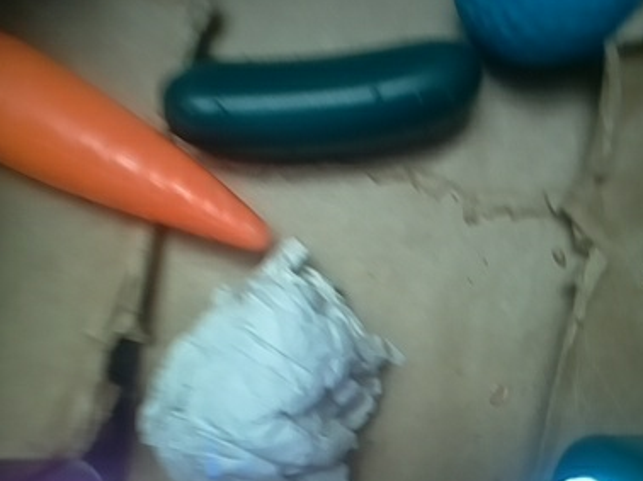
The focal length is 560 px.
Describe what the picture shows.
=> A slightly blurry close-up shows an orange carrot-shaped object, a shiny dark green cucumber-like object and a crumpled white wad, with parts of blue, teal and purple objects at the edges.
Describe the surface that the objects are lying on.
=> a worn, torn tan surface, like cardboard
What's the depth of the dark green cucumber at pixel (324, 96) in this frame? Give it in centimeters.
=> ~12.6 cm
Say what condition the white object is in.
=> crumpled into a ball
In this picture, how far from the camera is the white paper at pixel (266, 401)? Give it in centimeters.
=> ~9.4 cm
